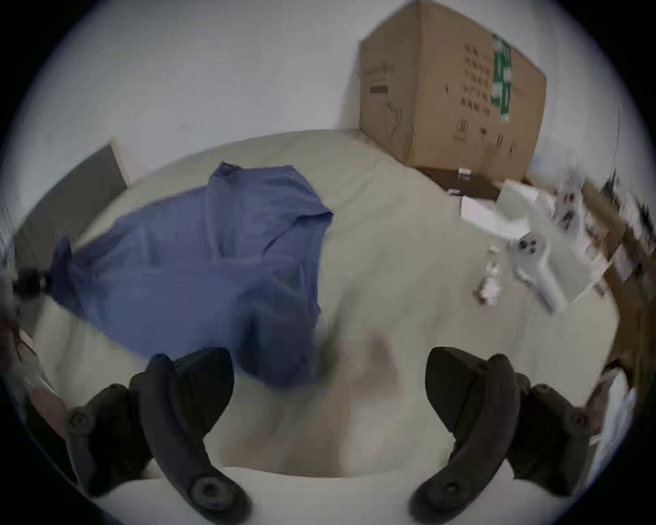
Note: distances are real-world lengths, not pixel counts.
- How far is the spot at (359, 401) from the spot at (364, 263)?
- 13.5 cm
- Which of the spot at (359, 401) or the spot at (393, 274) is the shorter distance from the camera?
- The spot at (359, 401)
- Does the spot at (314, 281) or the spot at (167, 177) sit farther from the camera?
- The spot at (167, 177)
- The spot at (372, 263) closer than the spot at (308, 199)?
- Yes
- The spot at (364, 263) is how far from the camera?
- 20.5 cm
- Give me the direct distance from the spot at (372, 263) to the spot at (393, 274).
- 2.5 cm
- What is the distance between the spot at (308, 199) and the spot at (167, 177), measured point to point?
- 63.2 cm
